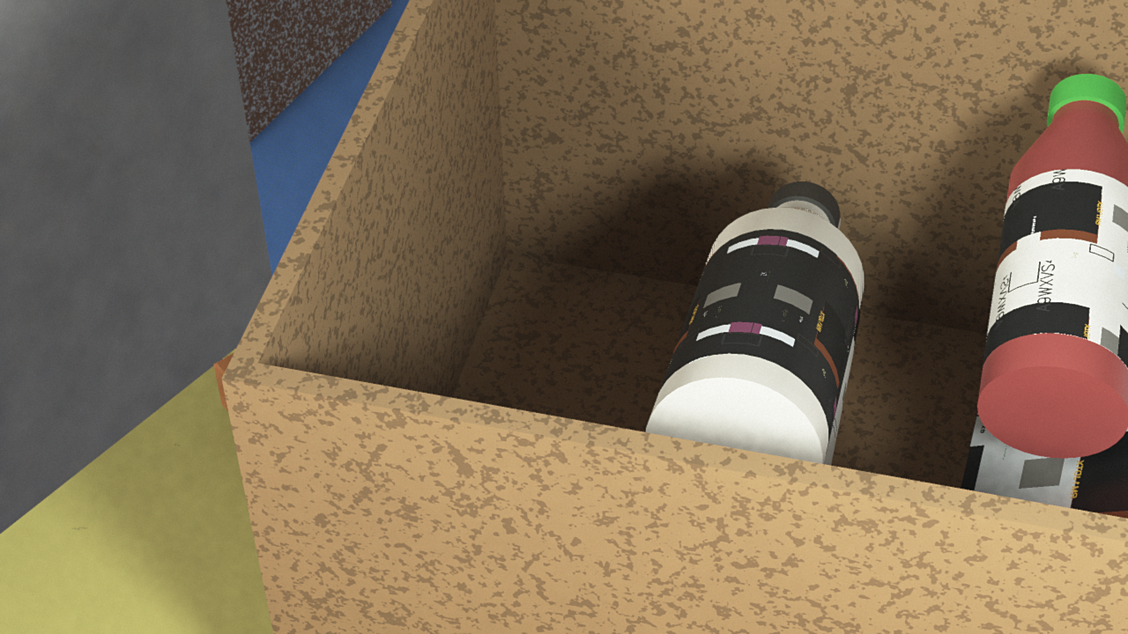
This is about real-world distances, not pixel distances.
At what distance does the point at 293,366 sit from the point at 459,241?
217mm

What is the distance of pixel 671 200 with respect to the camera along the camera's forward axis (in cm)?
94.5

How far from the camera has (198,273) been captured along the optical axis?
1.460m

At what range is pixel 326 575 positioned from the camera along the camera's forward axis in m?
0.714

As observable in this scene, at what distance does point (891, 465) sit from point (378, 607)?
0.925 feet

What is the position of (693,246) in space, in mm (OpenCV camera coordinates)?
(62, -34, 962)

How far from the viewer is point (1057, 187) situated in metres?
0.745

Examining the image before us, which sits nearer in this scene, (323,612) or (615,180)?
(323,612)

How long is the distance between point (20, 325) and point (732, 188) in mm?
565

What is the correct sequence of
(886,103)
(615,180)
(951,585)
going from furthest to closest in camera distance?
(615,180) > (886,103) > (951,585)

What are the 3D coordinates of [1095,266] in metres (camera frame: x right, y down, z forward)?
(0.191, -0.018, 0.719)

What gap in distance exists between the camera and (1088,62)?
0.832 meters

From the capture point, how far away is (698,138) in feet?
2.997

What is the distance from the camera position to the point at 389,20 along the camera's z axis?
2.654m

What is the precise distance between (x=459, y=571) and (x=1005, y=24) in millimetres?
332

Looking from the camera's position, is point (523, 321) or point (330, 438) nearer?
point (330, 438)

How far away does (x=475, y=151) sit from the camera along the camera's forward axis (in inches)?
35.32
